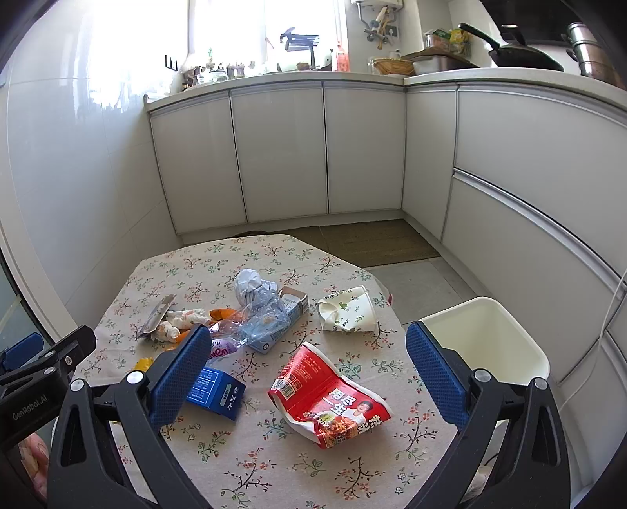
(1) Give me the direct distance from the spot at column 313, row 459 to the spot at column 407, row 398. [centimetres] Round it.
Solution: I'd say 14 centimetres.
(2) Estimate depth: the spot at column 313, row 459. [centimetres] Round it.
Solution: It's about 20 centimetres away.
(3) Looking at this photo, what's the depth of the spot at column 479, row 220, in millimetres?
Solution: Roughly 647 millimetres from the viewpoint.
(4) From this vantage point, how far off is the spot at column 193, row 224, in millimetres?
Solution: Maybe 1126 millimetres.
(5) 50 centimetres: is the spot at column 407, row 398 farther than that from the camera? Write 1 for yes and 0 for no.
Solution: 0
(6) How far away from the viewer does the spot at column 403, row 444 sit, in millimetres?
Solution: It's roughly 203 millimetres from the lens.
